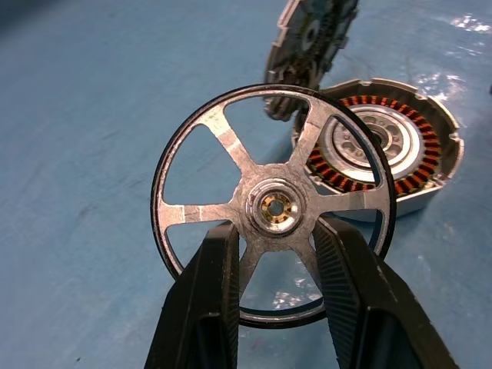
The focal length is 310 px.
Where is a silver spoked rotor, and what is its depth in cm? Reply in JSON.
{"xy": [275, 205], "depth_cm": 9.4}
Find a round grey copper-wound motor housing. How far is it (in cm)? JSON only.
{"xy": [413, 128], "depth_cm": 17.5}
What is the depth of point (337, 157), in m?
0.174
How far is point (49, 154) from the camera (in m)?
0.227
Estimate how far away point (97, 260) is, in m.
0.183
